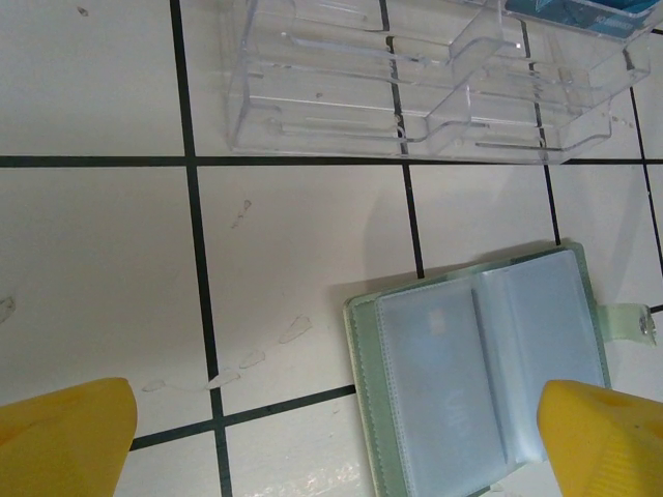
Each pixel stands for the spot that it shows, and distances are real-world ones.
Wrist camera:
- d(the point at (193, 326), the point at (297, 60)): 12.1 centimeters
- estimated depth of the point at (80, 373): 13.6 centimeters
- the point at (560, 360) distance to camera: 21.1 centimeters
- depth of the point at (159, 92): 15.5 centimeters
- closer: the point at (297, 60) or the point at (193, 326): The point at (193, 326)
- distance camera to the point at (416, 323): 18.2 centimeters
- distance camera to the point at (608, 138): 26.6 centimeters
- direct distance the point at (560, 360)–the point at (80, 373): 21.8 centimeters
